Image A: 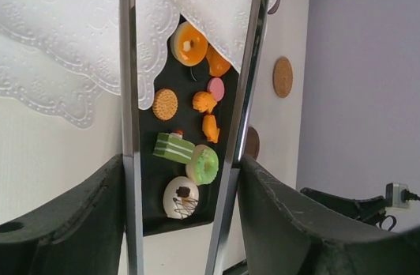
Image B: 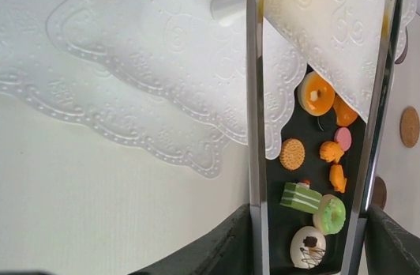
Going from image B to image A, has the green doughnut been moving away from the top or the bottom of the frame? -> the bottom
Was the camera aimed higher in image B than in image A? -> yes
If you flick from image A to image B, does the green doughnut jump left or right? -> right
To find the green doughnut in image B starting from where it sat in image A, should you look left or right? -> right
